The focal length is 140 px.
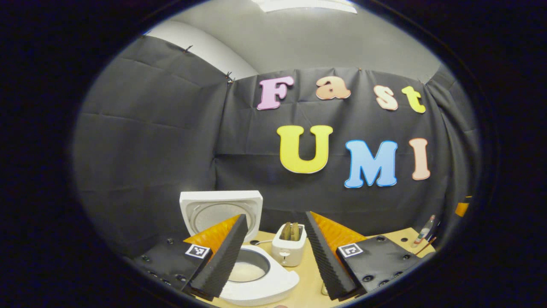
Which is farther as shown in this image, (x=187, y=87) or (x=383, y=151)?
(x=187, y=87)

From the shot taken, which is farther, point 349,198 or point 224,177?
point 224,177

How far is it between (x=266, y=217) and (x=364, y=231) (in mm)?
710

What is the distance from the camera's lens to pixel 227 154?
1012 mm

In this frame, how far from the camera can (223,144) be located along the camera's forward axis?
1041 millimetres

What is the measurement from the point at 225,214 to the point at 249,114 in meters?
0.875

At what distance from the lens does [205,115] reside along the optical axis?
0.950 metres

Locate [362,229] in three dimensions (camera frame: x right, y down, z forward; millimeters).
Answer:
(588, 554, 640)

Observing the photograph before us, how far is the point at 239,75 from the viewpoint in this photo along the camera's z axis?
1.990 metres

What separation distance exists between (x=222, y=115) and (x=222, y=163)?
0.498m

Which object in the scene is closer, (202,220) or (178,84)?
(202,220)

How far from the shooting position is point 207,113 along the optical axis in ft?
3.173

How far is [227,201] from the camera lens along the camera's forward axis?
1.221ft

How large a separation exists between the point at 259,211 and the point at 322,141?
60.2 cm

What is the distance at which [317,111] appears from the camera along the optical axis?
0.854 m

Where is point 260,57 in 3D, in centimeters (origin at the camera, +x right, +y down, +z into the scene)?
(-28.0, -226.6, 207.4)

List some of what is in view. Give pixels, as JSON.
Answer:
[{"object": "white rice cooker", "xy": [260, 279]}]

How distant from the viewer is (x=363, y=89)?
28.29 inches
